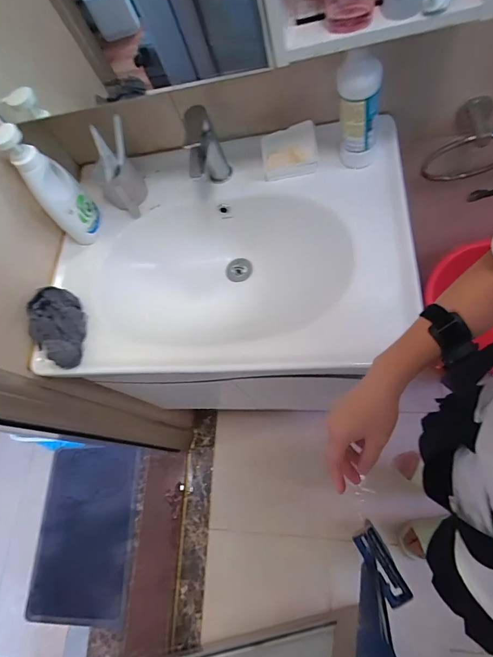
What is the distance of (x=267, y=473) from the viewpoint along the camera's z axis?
4.280 feet

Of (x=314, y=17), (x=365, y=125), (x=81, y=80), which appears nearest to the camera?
(x=314, y=17)

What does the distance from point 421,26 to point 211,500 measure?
51.99 inches

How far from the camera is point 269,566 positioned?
3.906 ft

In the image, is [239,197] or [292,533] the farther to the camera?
[292,533]

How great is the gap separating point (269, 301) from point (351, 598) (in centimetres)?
87.7

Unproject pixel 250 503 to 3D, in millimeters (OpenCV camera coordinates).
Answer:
(13, 584, 1269)

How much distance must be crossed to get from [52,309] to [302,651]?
0.97 metres

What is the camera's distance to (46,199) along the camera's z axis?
682mm

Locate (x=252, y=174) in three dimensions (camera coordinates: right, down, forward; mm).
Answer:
(12, -310, 738)

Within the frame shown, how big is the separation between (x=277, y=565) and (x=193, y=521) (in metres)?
0.30

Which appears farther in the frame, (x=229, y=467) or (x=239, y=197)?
(x=229, y=467)

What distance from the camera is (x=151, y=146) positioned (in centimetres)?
80.3

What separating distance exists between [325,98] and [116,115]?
1.300 feet

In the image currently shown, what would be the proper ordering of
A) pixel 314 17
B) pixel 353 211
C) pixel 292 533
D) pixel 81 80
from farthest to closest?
1. pixel 292 533
2. pixel 81 80
3. pixel 353 211
4. pixel 314 17

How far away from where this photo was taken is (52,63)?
2.939 feet

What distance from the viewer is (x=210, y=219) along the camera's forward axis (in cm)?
78.8

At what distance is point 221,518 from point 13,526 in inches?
33.76

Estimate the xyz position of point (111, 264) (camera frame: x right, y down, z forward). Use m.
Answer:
(-0.275, -0.133, 0.761)

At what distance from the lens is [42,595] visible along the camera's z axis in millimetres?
1286

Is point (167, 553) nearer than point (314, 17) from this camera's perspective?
No

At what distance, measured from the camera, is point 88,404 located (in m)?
0.86

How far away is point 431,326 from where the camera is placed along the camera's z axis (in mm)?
407
